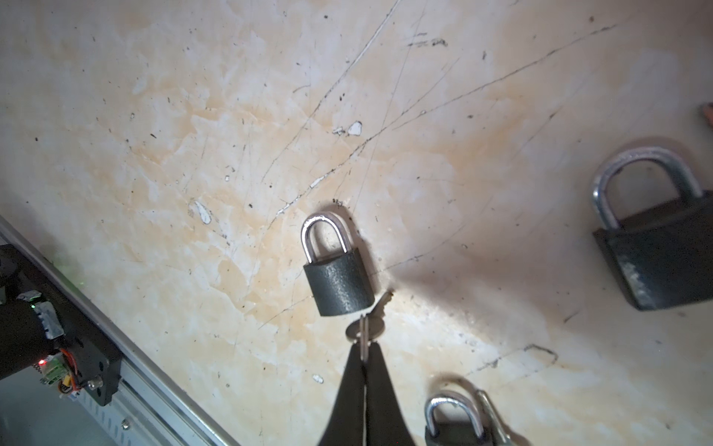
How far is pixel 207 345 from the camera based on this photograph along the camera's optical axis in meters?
0.192

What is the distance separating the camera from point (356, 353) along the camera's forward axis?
0.084 meters

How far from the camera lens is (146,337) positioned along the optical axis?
0.221 metres

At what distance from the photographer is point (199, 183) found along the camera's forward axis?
0.164 meters

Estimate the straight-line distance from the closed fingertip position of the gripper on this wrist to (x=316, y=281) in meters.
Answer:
0.046

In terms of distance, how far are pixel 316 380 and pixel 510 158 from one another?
160 millimetres

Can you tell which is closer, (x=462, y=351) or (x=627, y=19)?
(x=627, y=19)

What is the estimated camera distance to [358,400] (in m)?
0.067

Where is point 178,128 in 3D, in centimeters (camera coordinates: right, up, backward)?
(-11.9, 5.4, -16.2)

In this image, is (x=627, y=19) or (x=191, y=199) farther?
(x=191, y=199)

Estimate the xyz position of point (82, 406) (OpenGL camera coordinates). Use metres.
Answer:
(-0.317, -0.199, -0.283)

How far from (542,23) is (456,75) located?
3.1 centimetres

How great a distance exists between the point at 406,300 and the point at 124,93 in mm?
228

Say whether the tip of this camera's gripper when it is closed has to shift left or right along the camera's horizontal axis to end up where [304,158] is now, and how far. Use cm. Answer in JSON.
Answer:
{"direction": "left", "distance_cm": 2.9}

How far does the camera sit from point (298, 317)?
0.155m

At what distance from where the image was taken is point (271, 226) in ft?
0.491

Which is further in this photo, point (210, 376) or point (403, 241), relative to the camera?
point (210, 376)

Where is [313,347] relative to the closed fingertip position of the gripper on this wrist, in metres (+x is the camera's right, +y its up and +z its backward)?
(-0.028, -0.025, -0.061)

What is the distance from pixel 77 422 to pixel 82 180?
29.4cm

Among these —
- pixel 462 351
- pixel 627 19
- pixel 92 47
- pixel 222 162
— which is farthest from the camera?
pixel 92 47

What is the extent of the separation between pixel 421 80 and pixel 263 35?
86 millimetres

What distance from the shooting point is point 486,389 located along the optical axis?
0.400ft

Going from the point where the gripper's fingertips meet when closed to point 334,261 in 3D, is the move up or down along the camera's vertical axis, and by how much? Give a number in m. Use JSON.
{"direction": "up", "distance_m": 0.031}

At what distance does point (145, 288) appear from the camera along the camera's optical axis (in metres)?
0.208

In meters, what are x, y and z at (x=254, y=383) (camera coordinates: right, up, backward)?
(-0.078, -0.112, -0.181)

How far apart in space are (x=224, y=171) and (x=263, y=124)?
0.133 ft

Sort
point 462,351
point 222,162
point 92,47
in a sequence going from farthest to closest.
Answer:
point 92,47, point 222,162, point 462,351
